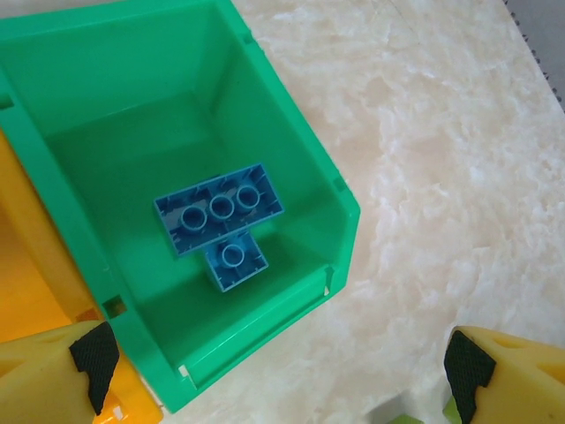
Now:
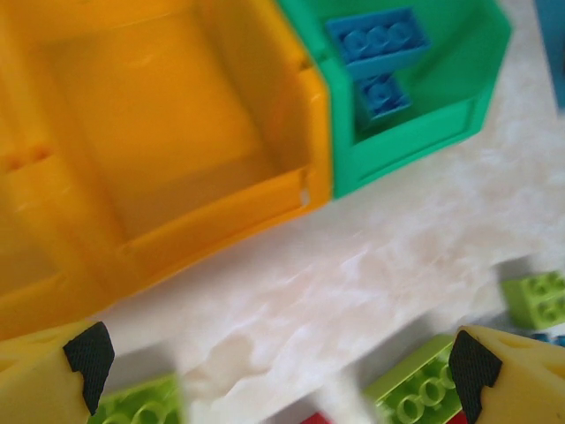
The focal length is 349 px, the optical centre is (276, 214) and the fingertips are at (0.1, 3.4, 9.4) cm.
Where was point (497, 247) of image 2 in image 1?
[368, 394]
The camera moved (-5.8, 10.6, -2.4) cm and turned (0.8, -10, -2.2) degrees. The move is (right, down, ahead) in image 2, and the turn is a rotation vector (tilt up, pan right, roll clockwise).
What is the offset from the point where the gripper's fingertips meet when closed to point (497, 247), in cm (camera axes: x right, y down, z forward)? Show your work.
Match in image 1: (368, 394)
Lens distortion: small
Without the rotation = (368, 394) rotated by (-0.8, 10, 2.2) degrees = (430, 417)
Parallax in y = 417 - 247 = 170 px
Pixels from centre = 417 - 214 = 203 px
Depth = (focal length × move down - pixels from centre × move ahead) / parallax = (349 × 10.6 - 203 × (-2.4)) / 170 = (3699.4 - (-487.2)) / 170 = 4186.6 / 170 = 24.6 cm
Right of the camera ≈ 15.8 cm
Down from the camera ≈ 2.3 cm
From the fingertips = (right, down, depth) - fingertips = (15.8, 2.3, 24.6) - (0.1, 3.4, 9.4) = (15.7, -1.1, 15.2) cm
Would closing now pinch that exact spot? no
